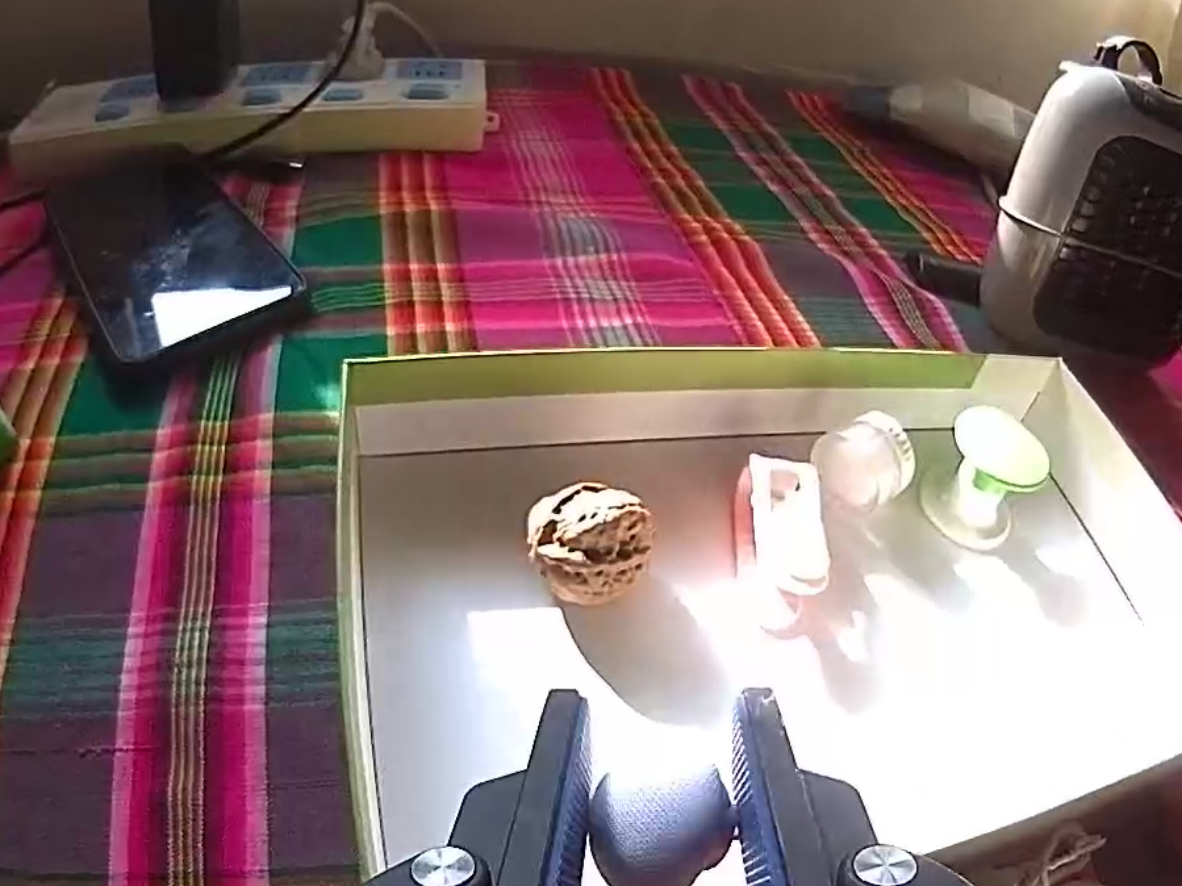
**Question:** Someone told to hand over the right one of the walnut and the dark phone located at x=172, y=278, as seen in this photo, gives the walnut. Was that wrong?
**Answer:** No

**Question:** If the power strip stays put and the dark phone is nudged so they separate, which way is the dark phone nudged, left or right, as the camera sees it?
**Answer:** Left

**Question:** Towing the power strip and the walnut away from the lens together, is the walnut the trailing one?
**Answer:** Yes

